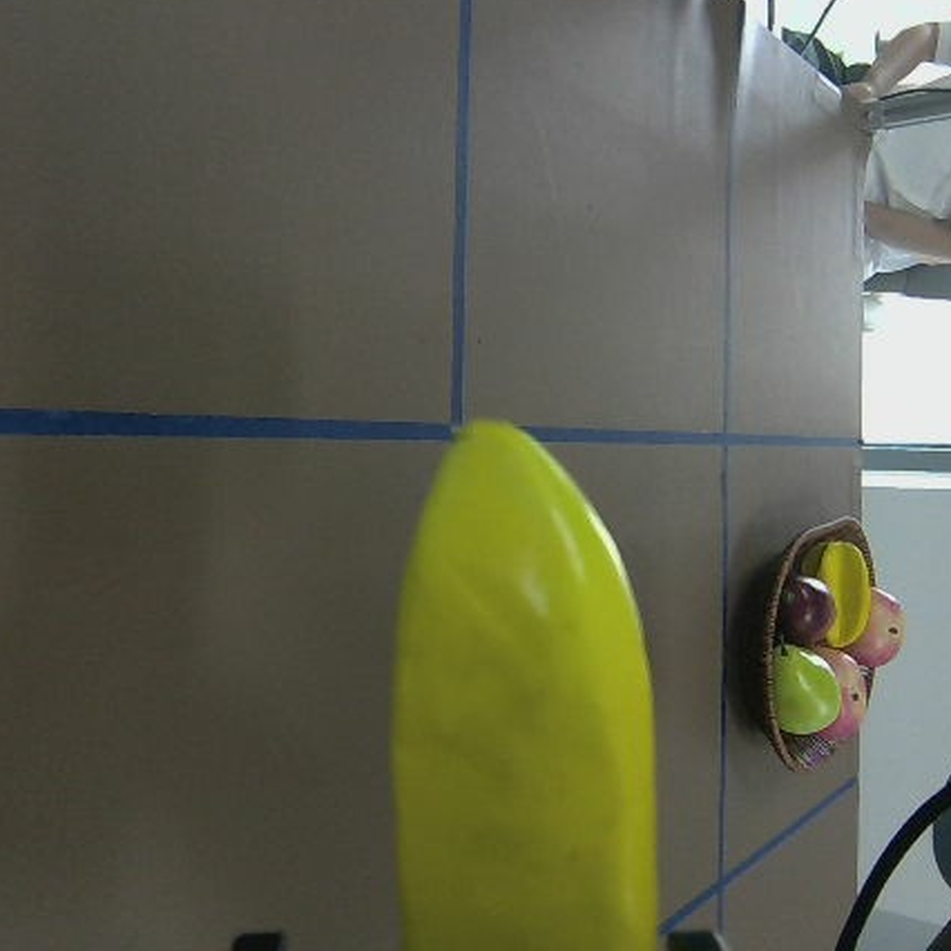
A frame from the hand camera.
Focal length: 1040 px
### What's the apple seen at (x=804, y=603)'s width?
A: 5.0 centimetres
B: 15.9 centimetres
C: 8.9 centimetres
A

